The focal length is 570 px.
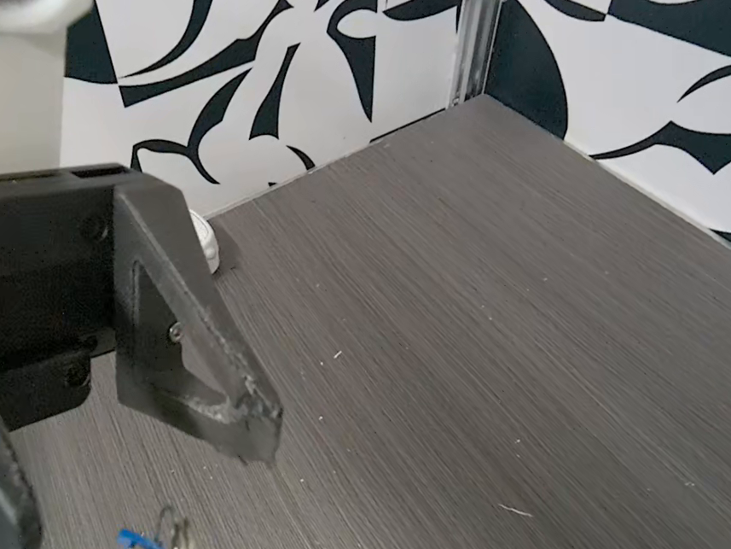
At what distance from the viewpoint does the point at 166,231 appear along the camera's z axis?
0.486 ft

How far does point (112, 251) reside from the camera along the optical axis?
0.16 metres

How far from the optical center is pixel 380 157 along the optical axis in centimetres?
76.2

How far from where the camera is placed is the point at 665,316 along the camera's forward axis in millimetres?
604

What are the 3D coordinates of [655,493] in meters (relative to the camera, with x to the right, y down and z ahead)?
(0.202, 0.153, 0.484)

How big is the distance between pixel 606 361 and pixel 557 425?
0.266ft

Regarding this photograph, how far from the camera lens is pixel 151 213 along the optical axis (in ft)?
0.49

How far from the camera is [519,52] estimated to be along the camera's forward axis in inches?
32.51

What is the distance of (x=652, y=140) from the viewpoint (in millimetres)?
727

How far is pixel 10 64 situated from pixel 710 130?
68.3 centimetres

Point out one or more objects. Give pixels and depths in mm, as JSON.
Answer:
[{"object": "counter", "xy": [573, 384], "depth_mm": 546}]

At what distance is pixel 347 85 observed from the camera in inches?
31.12

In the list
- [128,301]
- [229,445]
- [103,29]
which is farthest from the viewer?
[103,29]

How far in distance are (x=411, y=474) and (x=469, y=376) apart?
10.8 centimetres

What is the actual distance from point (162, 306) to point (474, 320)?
1.496 feet

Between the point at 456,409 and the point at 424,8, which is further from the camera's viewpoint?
the point at 424,8

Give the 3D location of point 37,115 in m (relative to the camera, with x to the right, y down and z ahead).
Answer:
(-0.088, -0.041, 0.141)

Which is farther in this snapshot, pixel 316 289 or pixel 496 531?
pixel 316 289
